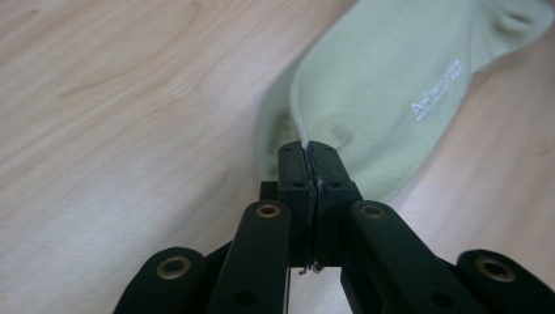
Operator: How far into the scene is the spot at (x=388, y=111), counting from the camera?
A: 0.11 metres B: 0.07 metres C: 0.05 metres D: 0.16 metres
Robot: D: 0.16 metres
Operator: What's the depth of the spot at (x=508, y=182) in this frame?
A: 0.16 metres B: 0.08 metres
Robot: A: 0.16 metres
Operator: Identify whichever of the spot at (x=406, y=228) and the sock at (x=385, y=84) lies farther from the camera.
A: the sock at (x=385, y=84) B: the spot at (x=406, y=228)
Robot: A: the sock at (x=385, y=84)
Operator: What's the distance to the spot at (x=317, y=186) from the camera position?
A: 0.08 metres B: 0.16 metres
Robot: A: 0.08 metres
Operator: Tell me how far into the scene the spot at (x=499, y=106) sits, measured from the camera.
A: 0.10 metres B: 0.18 metres
Robot: B: 0.18 metres
Operator: The spot at (x=96, y=132) is how far from the camera?
A: 0.08 metres B: 0.15 metres C: 0.04 metres
Robot: B: 0.15 metres
